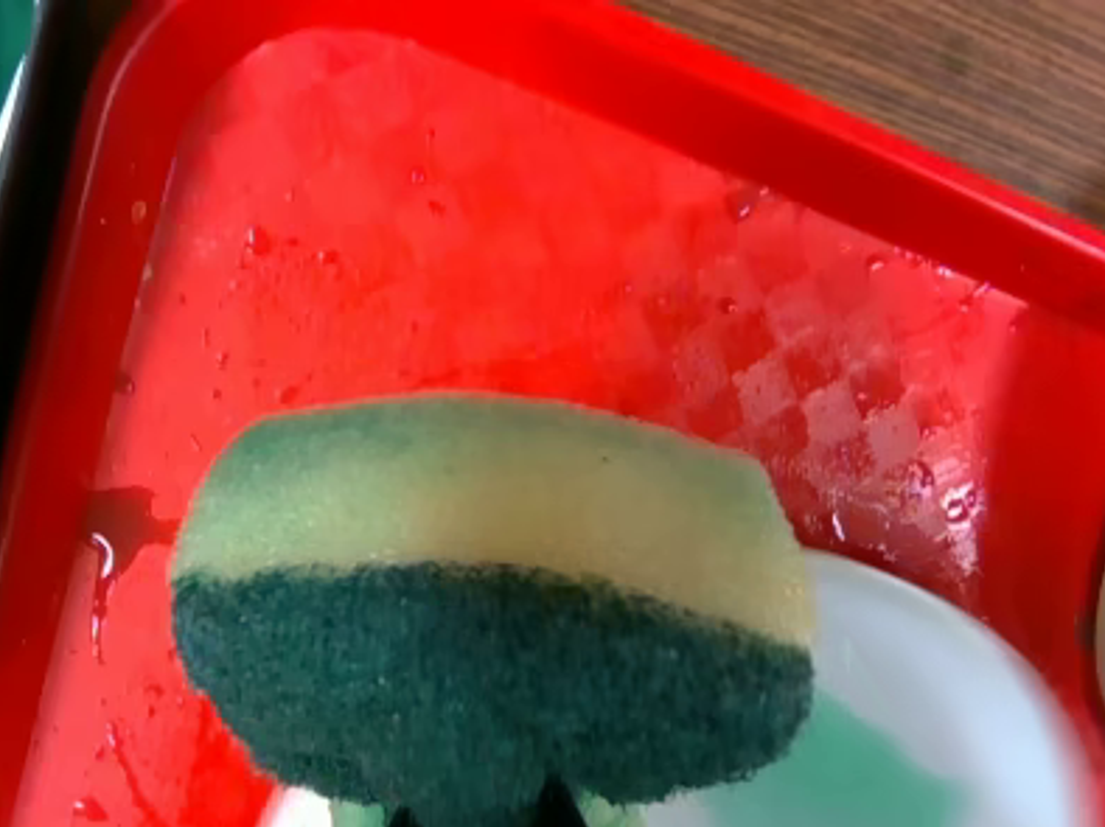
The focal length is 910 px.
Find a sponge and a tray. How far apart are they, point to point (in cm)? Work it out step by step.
Sponge: at (495, 606), depth ≈ 7.6 cm
Tray: at (388, 208), depth ≈ 17.3 cm
Gap across the image ≈ 6.8 cm
Depth gap = 17.3 - 7.6 = 9.7 cm
Straight-line distance = √(gap across the image² + depth gap²) = √(6.8² + 9.7²) = 11.8 cm
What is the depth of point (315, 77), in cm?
16.4
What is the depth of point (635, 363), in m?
0.192
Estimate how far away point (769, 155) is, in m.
0.179
